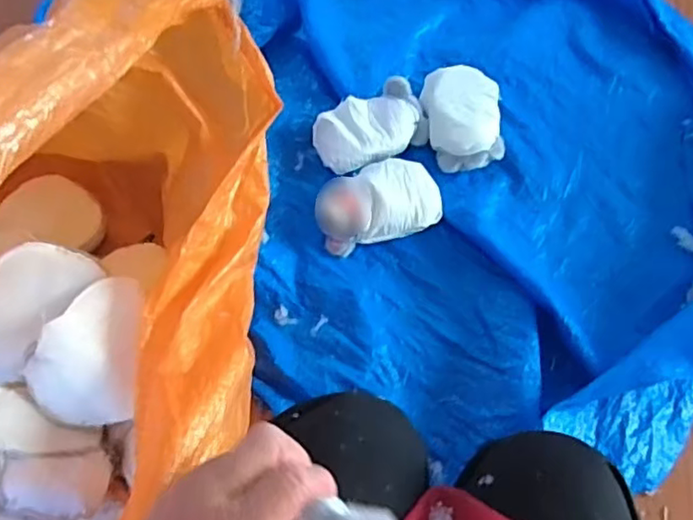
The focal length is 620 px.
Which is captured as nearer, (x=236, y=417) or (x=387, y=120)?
(x=236, y=417)

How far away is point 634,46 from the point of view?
1.056 m

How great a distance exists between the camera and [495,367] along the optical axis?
78.6 cm

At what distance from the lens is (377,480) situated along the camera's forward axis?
0.440 m

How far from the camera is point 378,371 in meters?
0.824

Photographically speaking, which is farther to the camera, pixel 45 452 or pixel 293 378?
pixel 293 378

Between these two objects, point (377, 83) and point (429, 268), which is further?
point (377, 83)

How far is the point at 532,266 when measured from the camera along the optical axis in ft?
2.877

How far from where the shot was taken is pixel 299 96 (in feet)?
3.541

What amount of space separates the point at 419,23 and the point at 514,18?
0.566ft

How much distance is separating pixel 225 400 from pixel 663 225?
2.228ft

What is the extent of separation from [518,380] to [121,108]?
0.618 meters

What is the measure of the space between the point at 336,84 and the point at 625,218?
51.3 cm

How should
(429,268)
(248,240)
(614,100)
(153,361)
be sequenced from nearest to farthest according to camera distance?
(153,361), (248,240), (429,268), (614,100)

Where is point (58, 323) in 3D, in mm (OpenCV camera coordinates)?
(-323, 72, 713)

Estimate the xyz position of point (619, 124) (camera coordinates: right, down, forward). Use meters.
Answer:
(0.456, -0.226, 1.014)

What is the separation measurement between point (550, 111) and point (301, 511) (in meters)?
0.908

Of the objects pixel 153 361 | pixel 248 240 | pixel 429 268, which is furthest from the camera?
pixel 429 268

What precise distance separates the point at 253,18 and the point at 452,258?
1.993 ft

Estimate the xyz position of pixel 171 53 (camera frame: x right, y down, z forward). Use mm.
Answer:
(-234, -277, 843)

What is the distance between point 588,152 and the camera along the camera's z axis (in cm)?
99.2

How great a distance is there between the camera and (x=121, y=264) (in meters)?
0.845

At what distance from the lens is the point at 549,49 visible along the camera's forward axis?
42.50 inches
